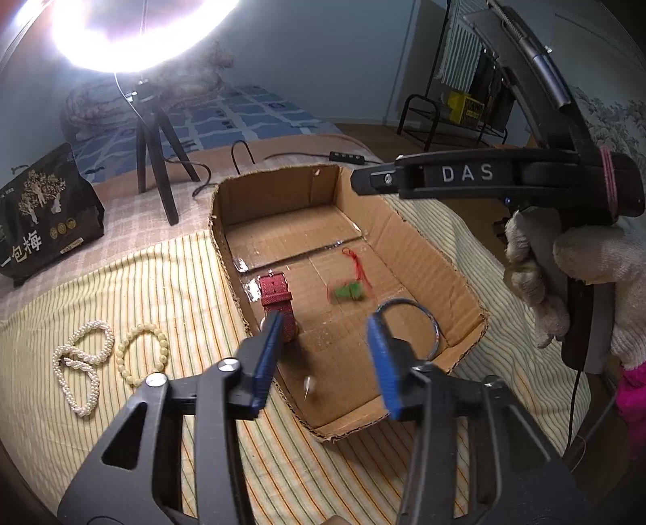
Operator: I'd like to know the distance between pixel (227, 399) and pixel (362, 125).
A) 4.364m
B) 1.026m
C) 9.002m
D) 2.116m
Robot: D
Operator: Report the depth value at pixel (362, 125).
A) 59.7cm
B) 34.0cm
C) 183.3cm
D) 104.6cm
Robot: C
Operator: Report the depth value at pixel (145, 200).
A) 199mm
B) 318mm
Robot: B
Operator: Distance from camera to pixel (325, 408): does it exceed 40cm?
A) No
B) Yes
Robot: A
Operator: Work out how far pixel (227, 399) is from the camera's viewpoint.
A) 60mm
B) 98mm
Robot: A
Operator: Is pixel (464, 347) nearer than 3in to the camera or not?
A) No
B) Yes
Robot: A
